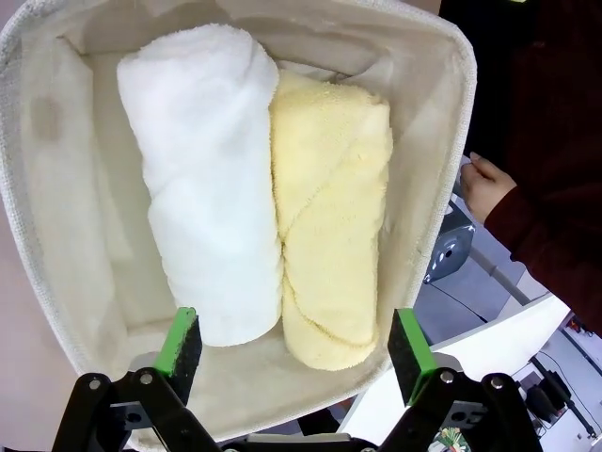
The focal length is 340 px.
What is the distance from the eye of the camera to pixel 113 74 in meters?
0.174

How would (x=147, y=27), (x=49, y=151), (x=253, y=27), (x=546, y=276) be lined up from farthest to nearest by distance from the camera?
(x=546, y=276)
(x=253, y=27)
(x=147, y=27)
(x=49, y=151)

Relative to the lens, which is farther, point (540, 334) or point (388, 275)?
point (540, 334)

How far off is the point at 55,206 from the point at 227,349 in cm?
19.6

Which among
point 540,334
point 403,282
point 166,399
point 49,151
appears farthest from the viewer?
point 540,334

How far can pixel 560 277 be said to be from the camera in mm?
323

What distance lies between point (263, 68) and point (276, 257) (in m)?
0.117

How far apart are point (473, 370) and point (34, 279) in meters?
0.978

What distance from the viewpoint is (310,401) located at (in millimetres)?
258

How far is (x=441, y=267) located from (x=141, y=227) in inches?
51.29

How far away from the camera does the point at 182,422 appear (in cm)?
7.5

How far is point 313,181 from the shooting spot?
19.6 centimetres

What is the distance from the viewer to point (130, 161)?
0.211m

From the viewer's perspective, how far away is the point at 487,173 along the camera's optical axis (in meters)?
0.383

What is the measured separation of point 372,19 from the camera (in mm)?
138

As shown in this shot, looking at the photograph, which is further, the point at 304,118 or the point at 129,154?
the point at 129,154

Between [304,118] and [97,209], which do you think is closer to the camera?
[304,118]

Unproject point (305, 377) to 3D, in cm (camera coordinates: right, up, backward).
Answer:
(0.3, -12.4, -27.7)

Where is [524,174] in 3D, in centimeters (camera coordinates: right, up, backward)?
(27.3, 7.1, -35.4)

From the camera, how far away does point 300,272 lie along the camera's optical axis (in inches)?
9.04

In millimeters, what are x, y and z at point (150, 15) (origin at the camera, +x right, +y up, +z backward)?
(-81, 115, -143)

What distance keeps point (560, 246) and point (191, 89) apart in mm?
406

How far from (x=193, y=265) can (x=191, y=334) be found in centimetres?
7.6
